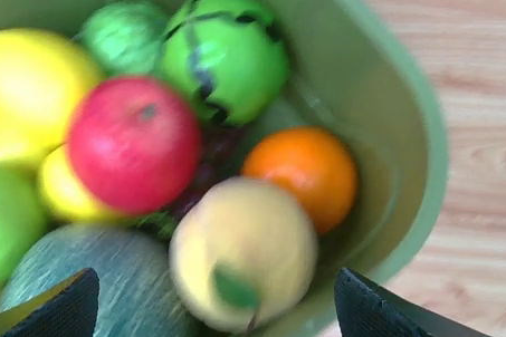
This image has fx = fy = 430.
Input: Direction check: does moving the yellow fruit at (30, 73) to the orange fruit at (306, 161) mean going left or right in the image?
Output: right
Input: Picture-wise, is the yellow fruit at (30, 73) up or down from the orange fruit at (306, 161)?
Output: up
